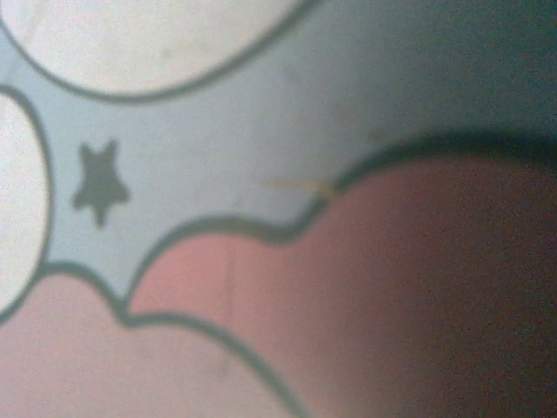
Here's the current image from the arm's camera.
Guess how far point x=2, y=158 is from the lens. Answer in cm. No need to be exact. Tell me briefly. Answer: Point x=2, y=158 sits about 13 cm away.
